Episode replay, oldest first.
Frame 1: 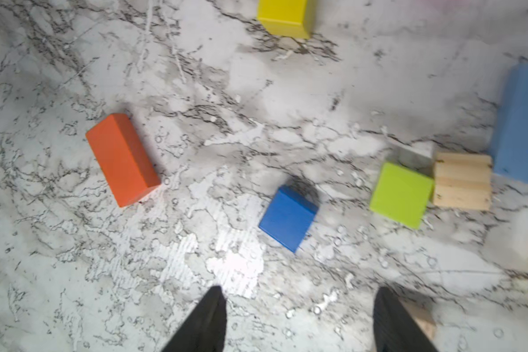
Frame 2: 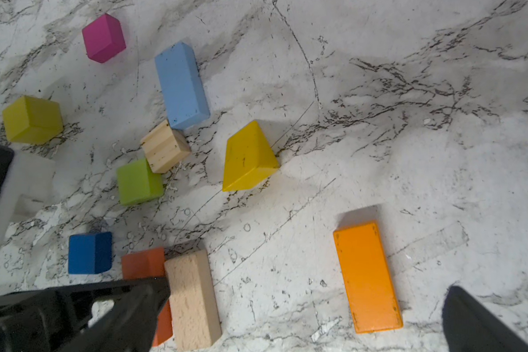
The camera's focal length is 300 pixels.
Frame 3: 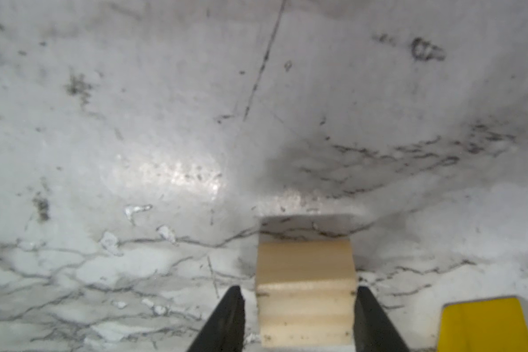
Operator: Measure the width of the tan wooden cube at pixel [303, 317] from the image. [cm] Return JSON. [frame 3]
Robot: {"answer_cm": 2.9}
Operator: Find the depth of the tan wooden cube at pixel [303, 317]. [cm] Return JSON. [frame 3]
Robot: {"answer_cm": 8.9}
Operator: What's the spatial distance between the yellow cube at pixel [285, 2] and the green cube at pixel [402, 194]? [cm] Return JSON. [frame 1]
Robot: {"answer_cm": 12.8}
